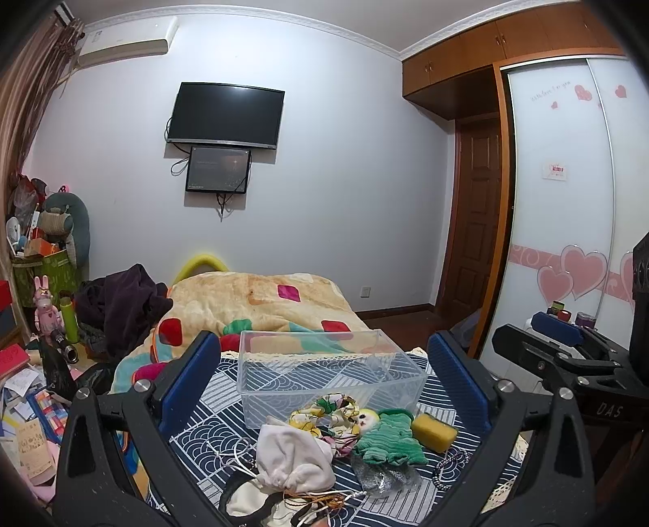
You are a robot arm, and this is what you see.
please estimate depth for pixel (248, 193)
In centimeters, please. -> Roughly 152.2 centimeters
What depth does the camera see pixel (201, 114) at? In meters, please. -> Roughly 1.213 meters
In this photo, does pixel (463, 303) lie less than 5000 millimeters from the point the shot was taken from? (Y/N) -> Y
